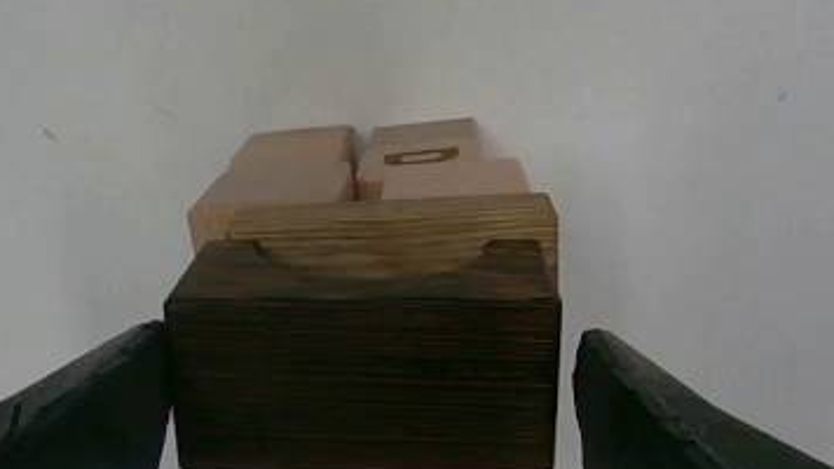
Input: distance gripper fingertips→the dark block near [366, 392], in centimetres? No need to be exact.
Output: I estimate 1 centimeter.
